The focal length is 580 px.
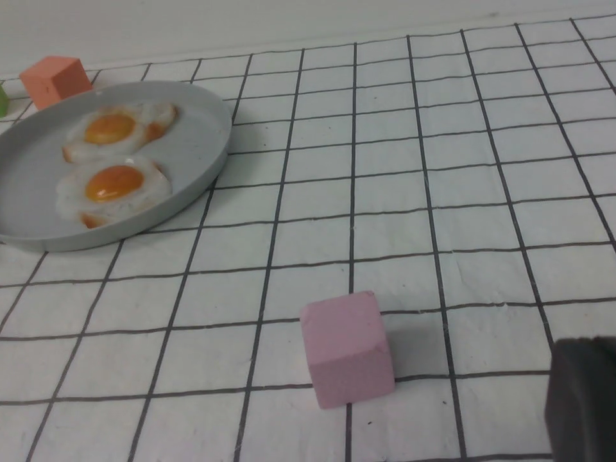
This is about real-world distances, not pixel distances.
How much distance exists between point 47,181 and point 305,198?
7.64 inches

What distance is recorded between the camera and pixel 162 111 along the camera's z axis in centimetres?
47.5

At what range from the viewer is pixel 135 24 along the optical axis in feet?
1.853

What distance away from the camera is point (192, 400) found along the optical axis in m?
0.280

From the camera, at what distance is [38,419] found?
0.945ft

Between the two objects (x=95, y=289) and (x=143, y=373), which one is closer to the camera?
(x=143, y=373)

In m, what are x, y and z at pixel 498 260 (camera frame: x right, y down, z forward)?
(0.105, 0.016, 0.312)

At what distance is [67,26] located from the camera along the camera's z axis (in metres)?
0.571

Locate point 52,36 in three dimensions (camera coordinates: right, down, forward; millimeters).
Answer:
(-240, -183, 580)

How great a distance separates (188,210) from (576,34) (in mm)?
361

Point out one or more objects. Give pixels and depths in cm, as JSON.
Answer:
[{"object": "pink cube", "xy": [347, 349], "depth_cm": 24.0}]

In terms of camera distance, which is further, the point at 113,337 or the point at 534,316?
the point at 113,337

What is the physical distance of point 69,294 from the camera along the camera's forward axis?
0.349 meters

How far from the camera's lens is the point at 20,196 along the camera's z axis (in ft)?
1.399

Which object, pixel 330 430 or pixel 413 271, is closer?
pixel 330 430

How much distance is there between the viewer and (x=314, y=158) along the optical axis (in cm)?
41.5

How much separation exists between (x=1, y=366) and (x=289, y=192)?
0.189 meters

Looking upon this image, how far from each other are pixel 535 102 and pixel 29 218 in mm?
363
